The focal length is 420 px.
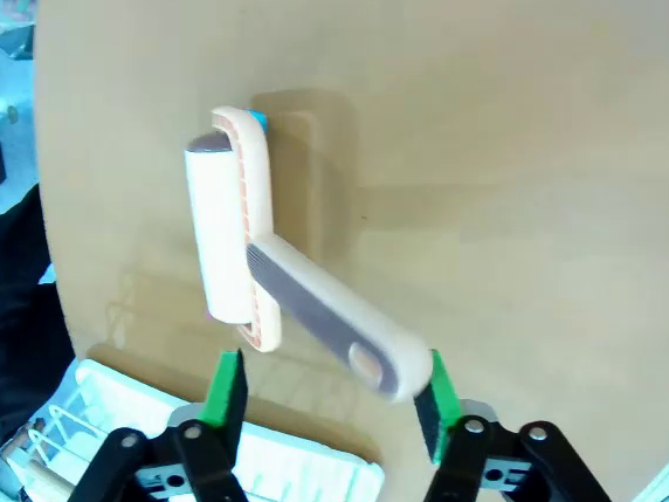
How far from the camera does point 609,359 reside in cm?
24.1

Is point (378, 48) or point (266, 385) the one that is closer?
point (378, 48)

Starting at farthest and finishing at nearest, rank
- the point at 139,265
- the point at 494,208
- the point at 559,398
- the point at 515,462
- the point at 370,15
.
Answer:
the point at 139,265
the point at 559,398
the point at 494,208
the point at 370,15
the point at 515,462

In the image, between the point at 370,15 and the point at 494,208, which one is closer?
the point at 370,15

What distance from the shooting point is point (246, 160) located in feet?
0.618

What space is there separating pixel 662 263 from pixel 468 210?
13.1 centimetres

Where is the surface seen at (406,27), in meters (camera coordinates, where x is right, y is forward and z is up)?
(0.036, 0.192, 0.113)

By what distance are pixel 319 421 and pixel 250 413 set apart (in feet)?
0.219

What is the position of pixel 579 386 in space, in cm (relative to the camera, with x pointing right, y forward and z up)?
(17.5, 25.8, -9.8)

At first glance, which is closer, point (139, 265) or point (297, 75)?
point (297, 75)

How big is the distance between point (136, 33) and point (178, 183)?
0.107 m

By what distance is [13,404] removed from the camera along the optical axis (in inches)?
19.73

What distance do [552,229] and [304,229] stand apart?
148 mm

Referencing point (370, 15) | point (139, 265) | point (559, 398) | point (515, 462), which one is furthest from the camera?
point (139, 265)

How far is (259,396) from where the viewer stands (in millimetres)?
349

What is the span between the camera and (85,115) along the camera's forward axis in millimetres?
267

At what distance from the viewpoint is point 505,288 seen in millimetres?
241

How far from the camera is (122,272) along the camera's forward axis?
1.070 feet

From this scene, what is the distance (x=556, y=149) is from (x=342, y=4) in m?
0.135

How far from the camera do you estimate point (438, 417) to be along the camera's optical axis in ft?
0.343

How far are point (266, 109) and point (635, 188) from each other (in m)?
0.215

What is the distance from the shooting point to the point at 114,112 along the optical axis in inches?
10.24

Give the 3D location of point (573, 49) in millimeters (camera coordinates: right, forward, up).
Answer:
(119, 171, 101)
